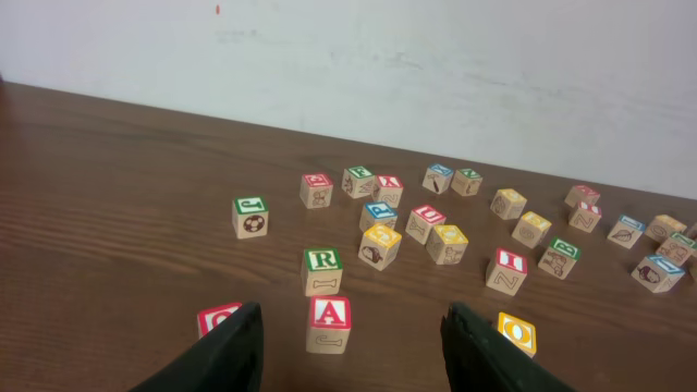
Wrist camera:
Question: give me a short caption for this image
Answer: Wooden letter blocks scattered across a dark wood tabletop.

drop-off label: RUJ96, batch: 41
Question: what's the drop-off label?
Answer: The drop-off label is RUJ96.

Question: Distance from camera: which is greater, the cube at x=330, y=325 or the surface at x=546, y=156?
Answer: The surface at x=546, y=156.

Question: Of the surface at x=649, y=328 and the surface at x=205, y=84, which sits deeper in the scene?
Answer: The surface at x=205, y=84.

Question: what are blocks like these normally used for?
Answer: They're normally used by kids for stacking and learning letters.

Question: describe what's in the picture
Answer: Two dark gripper fingers reach in from the bottom over a dark brown wood-grain surface with many lettered cubes in red, green, blue and yellow, and a pale wall behind.

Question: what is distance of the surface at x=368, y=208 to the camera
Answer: 15.3 inches.

